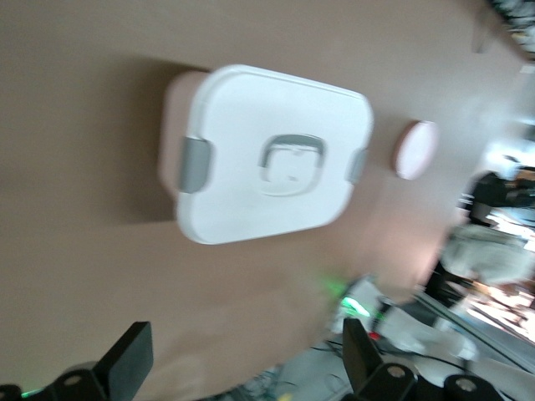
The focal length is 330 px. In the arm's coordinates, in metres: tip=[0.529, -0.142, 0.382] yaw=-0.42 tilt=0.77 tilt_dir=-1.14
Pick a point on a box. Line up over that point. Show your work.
Box: at (276, 155)
Spot straight below the gripper: (90, 128)
Gap right in the picture: about 0.199 m
Gap up in the picture: about -0.044 m
Picture right, in the arm's axes = (cos(yaw), sin(yaw)) = (cos(-0.42), sin(-0.42)) = (0.913, -0.408)
Picture up, in the arm's axes = (-sin(yaw), cos(yaw)) = (0.408, 0.913)
Move = gap right * picture right + gap up * picture up = 0.199 * (0.913, -0.408) + (-0.044) * (0.408, 0.913) = (0.164, -0.121) m
Target = tip + move = (0.529, -0.142) + (0.164, -0.121) = (0.693, -0.263) m
Length of the move = sqrt(0.164^2 + (-0.121)^2) = 0.204 m
Lined up already (within 0.02 m)? 0.204 >= 0.02, so no
